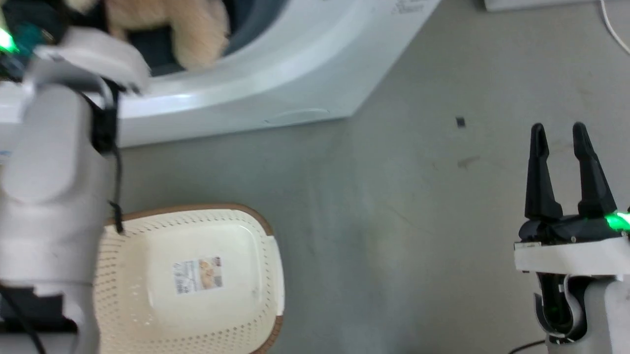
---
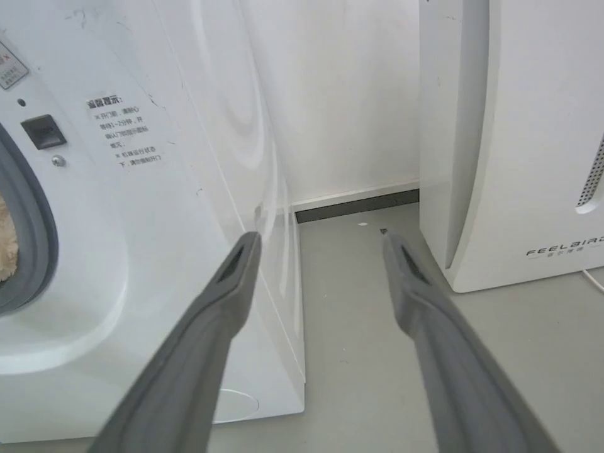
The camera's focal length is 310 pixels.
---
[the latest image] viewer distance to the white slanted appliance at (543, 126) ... 37.0 cm
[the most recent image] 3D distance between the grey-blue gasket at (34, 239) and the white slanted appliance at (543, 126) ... 56.8 cm
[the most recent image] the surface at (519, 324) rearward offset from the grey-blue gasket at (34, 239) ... 24.4 cm
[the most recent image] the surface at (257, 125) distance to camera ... 52.3 cm
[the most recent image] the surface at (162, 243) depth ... 26.1 cm
